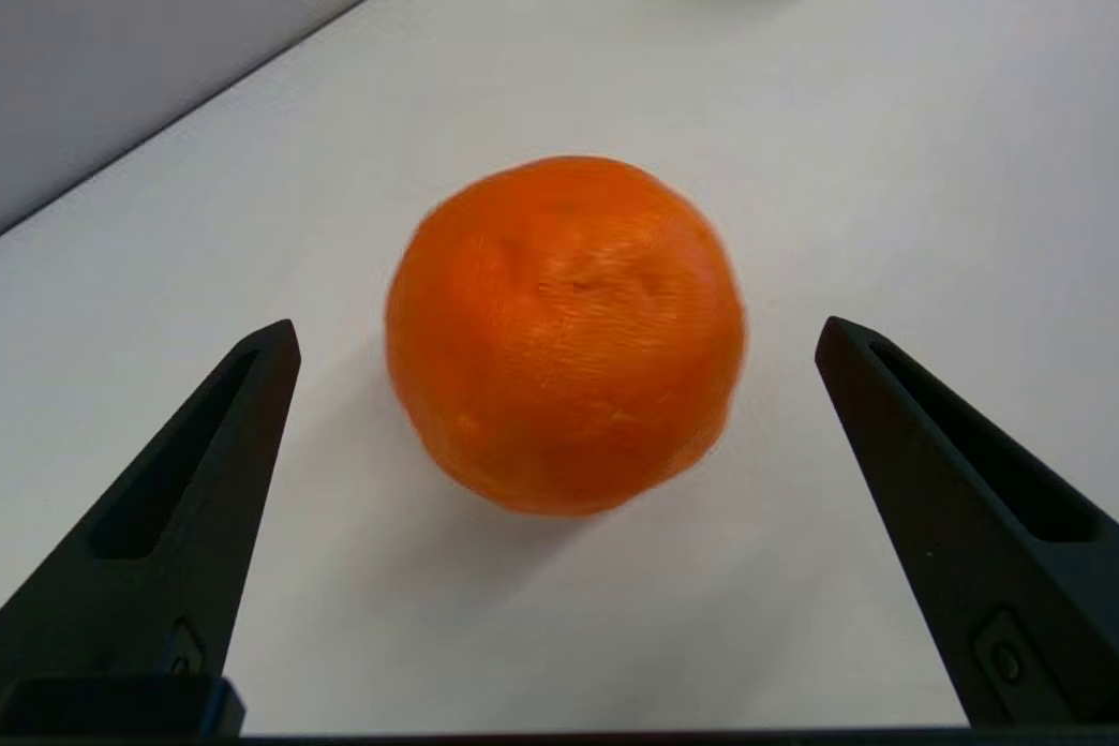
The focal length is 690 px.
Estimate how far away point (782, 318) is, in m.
0.20
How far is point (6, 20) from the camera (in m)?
0.15
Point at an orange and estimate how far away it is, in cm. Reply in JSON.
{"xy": [565, 333], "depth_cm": 12.0}
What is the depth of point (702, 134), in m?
0.21
